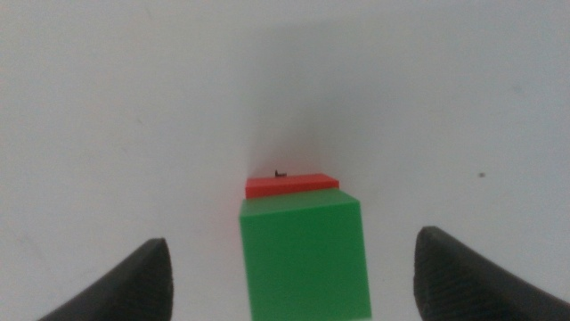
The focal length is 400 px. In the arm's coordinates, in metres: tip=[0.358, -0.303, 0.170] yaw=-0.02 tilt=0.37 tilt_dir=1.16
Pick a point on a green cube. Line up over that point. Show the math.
Green cube: pixel (301, 226)
Where the gripper would land: (287, 247)
Error right in the picture: about 0.006 m
Error up in the picture: about 0.007 m
Picture right, in the arm's axes = (cos(yaw), sin(yaw)) = (cos(-0.02), sin(-0.02)) = (1.000, -0.020)
Picture up, in the arm's axes = (-sin(yaw), cos(yaw)) = (0.020, 1.000)
Move = error right * picture right + error up * picture up = 0.006 * (1.000, -0.020) + 0.007 * (0.020, 1.000) = (0.006, 0.007) m
Target = tip + move = (0.358, -0.303) + (0.006, 0.007) = (0.364, -0.296) m
Distance to move = sqrt(0.006^2 + 0.007^2) = 0.009 m
Lined up already (within 0.02 m)? 0.009 < 0.02, so yes
